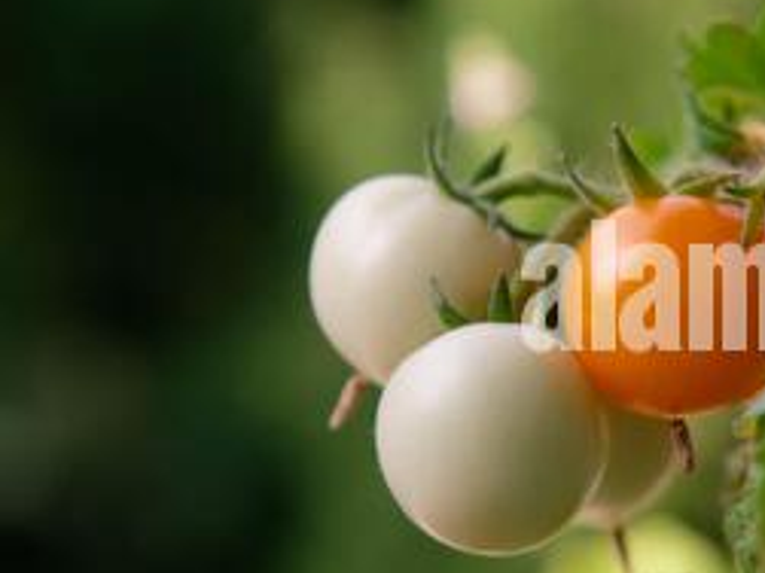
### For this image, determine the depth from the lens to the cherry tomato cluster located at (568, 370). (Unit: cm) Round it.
Around 32 centimeters.

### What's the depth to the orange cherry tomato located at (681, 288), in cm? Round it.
Around 32 centimeters.

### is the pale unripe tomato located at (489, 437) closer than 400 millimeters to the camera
Yes.

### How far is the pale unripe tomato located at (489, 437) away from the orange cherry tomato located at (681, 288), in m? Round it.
Around 0.03 meters.

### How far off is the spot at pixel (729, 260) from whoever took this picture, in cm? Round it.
Around 31 centimeters.

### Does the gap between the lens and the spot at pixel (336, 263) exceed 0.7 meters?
No.

